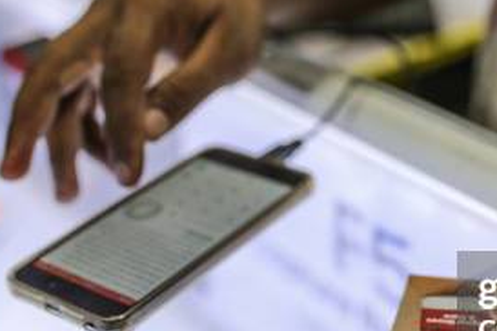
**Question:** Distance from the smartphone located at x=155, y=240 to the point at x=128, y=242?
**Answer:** 12 millimetres.

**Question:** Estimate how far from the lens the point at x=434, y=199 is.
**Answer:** 602 millimetres.

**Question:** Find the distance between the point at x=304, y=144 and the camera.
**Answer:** 653 millimetres.

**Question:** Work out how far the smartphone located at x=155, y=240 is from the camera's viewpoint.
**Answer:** 602 millimetres.

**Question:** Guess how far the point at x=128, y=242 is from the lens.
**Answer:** 601 millimetres.

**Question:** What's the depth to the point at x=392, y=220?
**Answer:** 616 millimetres.

